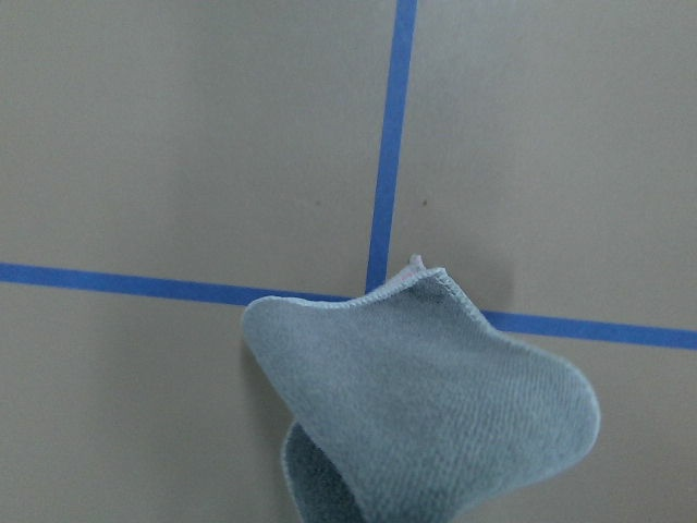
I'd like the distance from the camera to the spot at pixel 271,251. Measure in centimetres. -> 26.1 cm
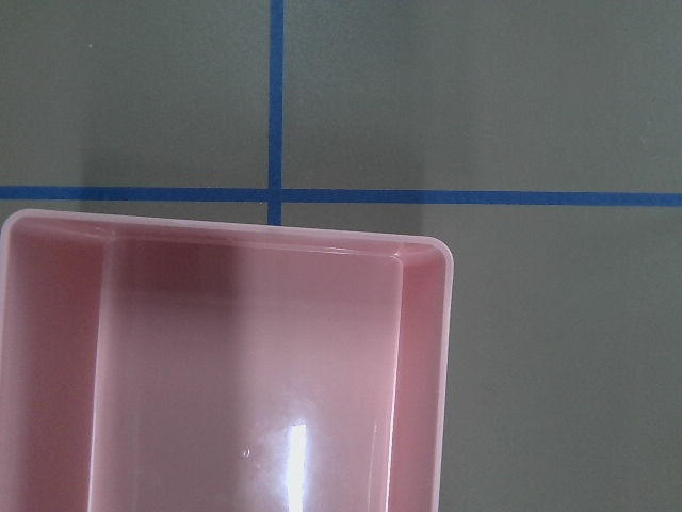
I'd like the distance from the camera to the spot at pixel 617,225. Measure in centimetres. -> 38.2 cm
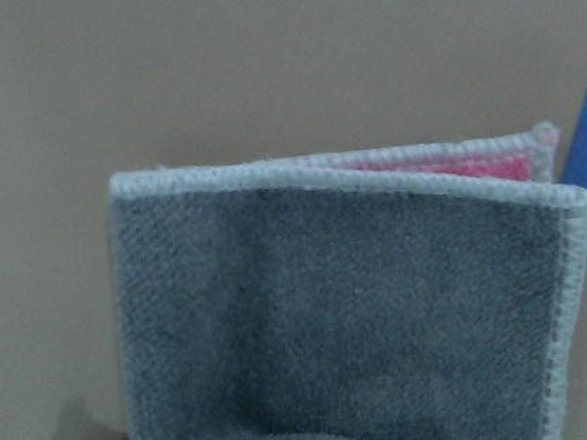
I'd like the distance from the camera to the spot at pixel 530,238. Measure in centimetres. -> 14.9 cm
